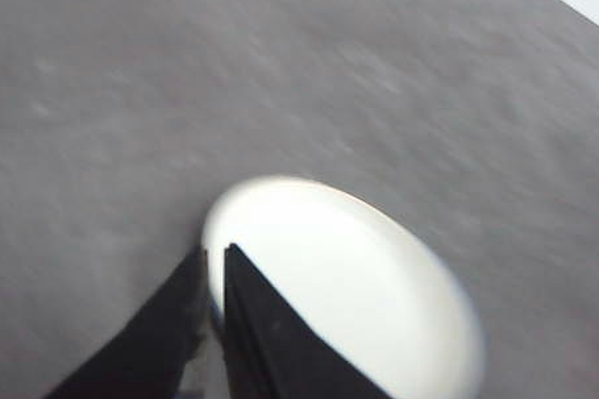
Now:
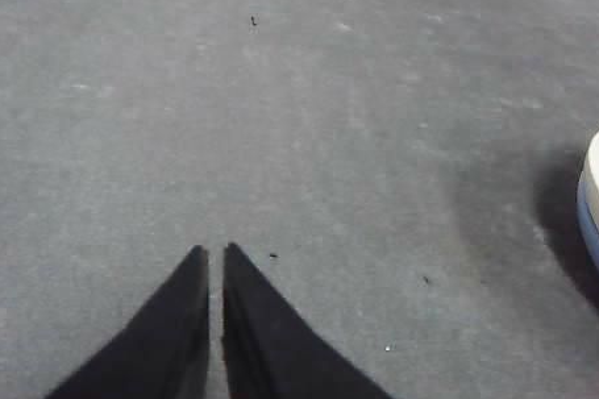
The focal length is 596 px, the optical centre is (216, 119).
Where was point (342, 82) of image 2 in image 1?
[40, 178]
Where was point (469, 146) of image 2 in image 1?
[142, 219]
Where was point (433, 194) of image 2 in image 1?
[114, 277]
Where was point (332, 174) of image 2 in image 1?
[32, 287]
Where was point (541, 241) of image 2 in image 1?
hidden
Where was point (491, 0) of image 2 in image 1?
[168, 44]
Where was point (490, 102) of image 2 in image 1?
[161, 164]
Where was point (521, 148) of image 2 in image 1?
[182, 206]
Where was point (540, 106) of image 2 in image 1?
[198, 157]
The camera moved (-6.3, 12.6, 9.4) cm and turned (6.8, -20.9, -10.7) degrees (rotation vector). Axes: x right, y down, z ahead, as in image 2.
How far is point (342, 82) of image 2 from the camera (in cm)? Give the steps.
Match in image 1: (40, 178)
Lens distortion: small
Corrected for the turn = (40, 178) rotated by (-6.8, 20.9, 10.7) degrees = (246, 234)
Parallax in y = 234 − 82 = 152 px
Pixels from centre = 234 − 119 = 115 px
Depth = (focal length × move down − pixels from centre × move ahead) / parallax = (596 × 12.6 − 115 × 9.4) / 152 = (7509.6 − 1081) / 152 = 6428.6 / 152 = 42.3 cm
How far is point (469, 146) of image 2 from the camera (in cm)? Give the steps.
Match in image 1: (142, 219)
Lens distortion: small
Corrected for the turn = (142, 219) rotated by (-6.8, 20.9, 10.7) degrees = (337, 301)
Parallax in y = 301 − 146 = 155 px
Pixels from centre = 301 − 119 = 182 px
Depth = (focal length × move down − pixels from centre × move ahead) / parallax = (596 × 12.6 − 182 × 9.4) / 155 = (7509.6 − 1710.8) / 155 = 5798.8 / 155 = 37.4 cm
